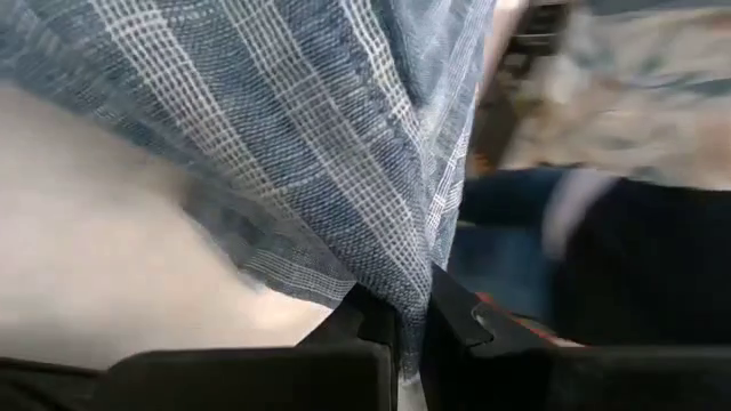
Question: How far away does the spot at (675,152) sit from the point where this was shot (centimeters)? Roughly is fine. Just the number.
Answer: 197

Question: How far away does the spot at (88,296) sit from the point where this was shot (centimeters)? Roughly is fine. Just the number.
Answer: 19

Question: How far away does the spot at (29,134) sit from the point where this was shot (centimeters)? Roughly is fine. Just the number.
Answer: 16

Question: How far away does the spot at (679,104) sit from the point where this was shot (centimeters)? Roughly is fine. Just the number.
Answer: 203

Question: How far away does the spot at (615,146) sit from the point where this was shot (centimeters)? Roughly is fine. Just the number.
Answer: 217

